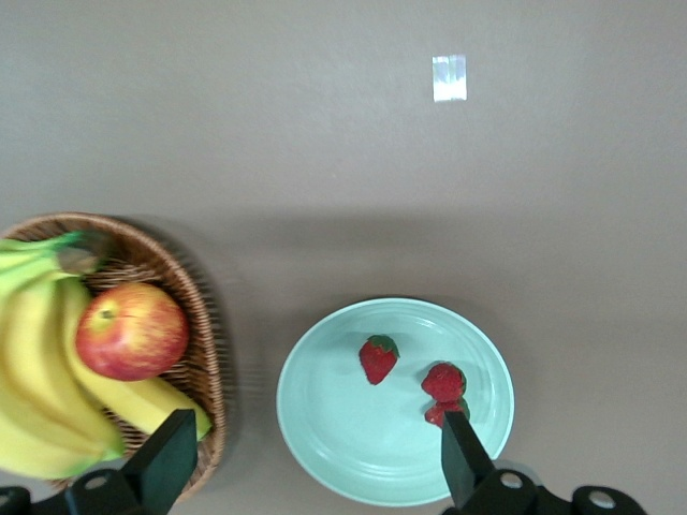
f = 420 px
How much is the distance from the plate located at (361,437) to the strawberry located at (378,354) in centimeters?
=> about 10.4 cm
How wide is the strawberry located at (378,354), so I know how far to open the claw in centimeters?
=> about 2.9 cm
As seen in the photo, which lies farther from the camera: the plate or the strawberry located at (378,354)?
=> the plate
